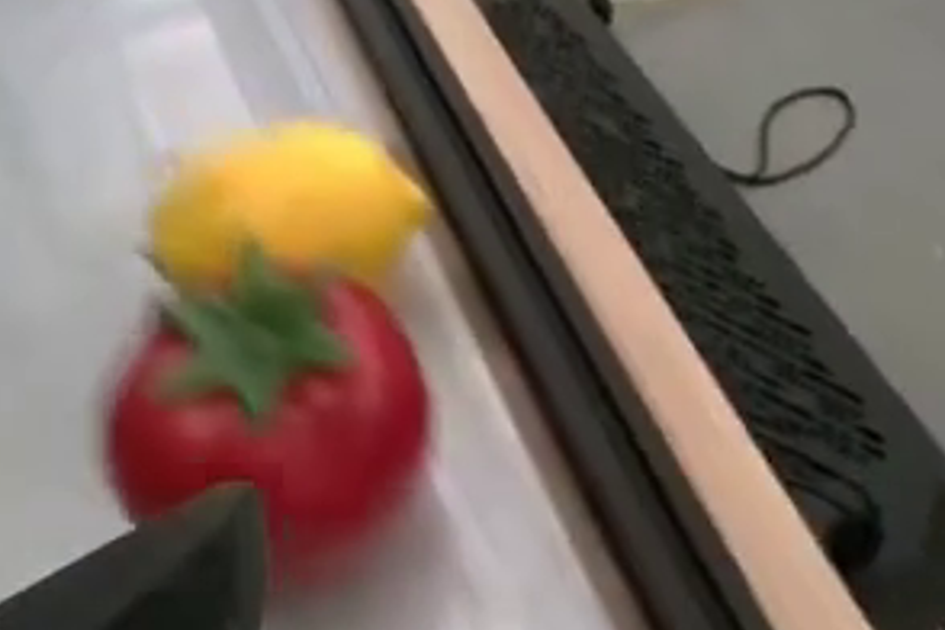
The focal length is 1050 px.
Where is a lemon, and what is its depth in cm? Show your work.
Location: (300, 191)
Endpoints: (151, 207), (428, 202)
Size in the image = √((428 - 151)² + (207 - 202)²) = 277 px
Real size ≈ 7.1 cm
Depth = focal length · real size / size in the image = 1050 · 7.1 / 277 = 26.9 cm
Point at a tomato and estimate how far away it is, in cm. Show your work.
Location: (271, 400)
Endpoints: (136, 355), (416, 470)
Size in the image = √((416 - 136)² + (470 - 355)²) = 303 px
Real size ≈ 6.2 cm
Depth = focal length · real size / size in the image = 1050 · 6.2 / 303 = 21.5 cm
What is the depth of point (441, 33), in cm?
35.3
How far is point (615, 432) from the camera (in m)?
0.25
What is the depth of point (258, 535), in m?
0.10
